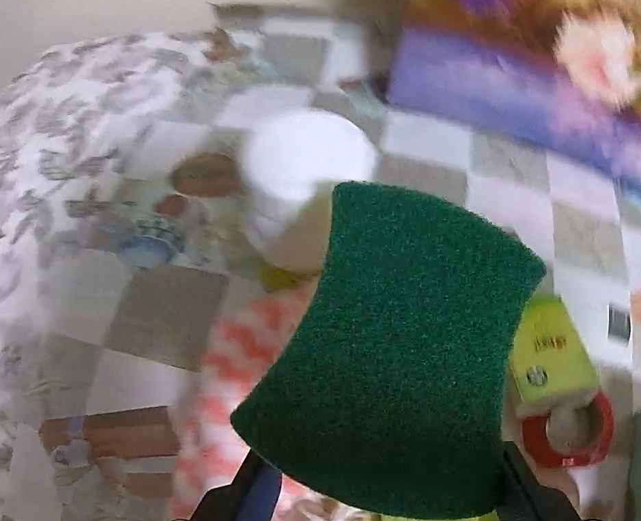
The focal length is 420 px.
Between the point at column 340, row 461 and the point at column 531, row 112, the greater distance from the camera belongs to the point at column 531, row 112.
Looking through the camera, the point at column 597, row 184 is about 30 cm away.
From where the picture was taken, the point at column 588, row 18 is about 23 cm away.
Seen from the camera, of the point at column 173, row 512 and the point at column 156, row 48 the further one is the point at column 156, row 48.
